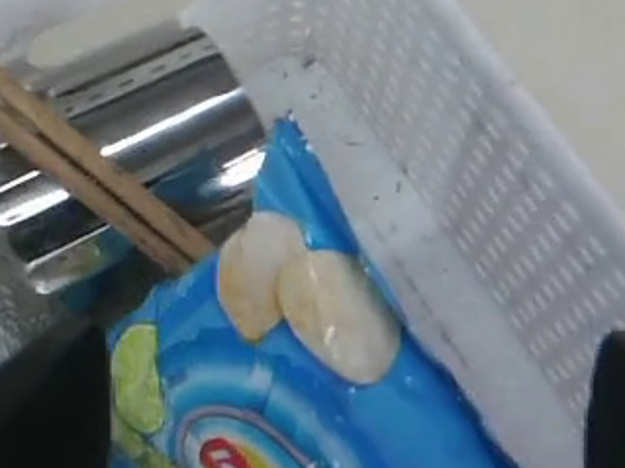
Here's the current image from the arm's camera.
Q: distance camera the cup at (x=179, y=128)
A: 26.1 cm
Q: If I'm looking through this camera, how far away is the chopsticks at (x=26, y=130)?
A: 22.7 cm
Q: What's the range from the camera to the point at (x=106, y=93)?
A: 26.2 cm
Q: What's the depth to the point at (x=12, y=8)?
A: 25.2 cm
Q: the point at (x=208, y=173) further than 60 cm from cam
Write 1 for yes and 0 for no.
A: 0
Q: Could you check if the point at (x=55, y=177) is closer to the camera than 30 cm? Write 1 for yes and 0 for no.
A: 1
